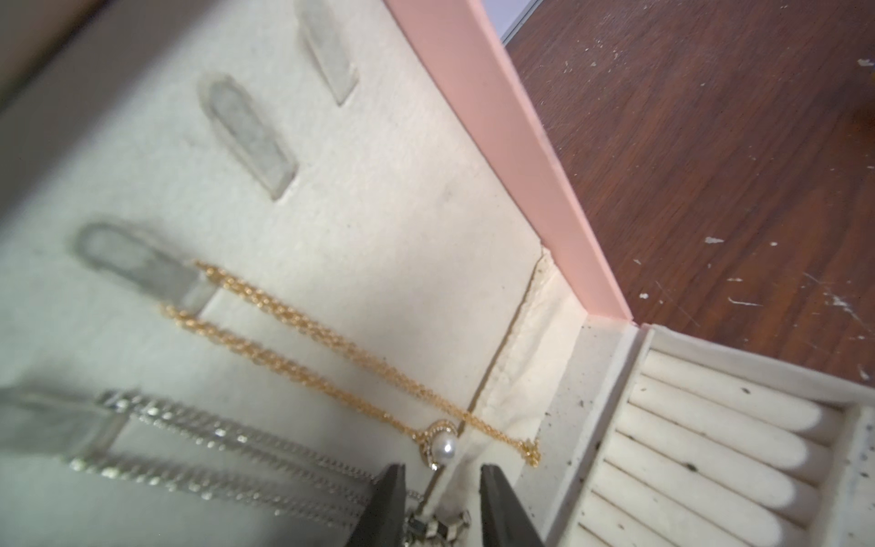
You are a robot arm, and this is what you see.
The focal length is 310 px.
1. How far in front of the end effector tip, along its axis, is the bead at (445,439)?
0.3 in.
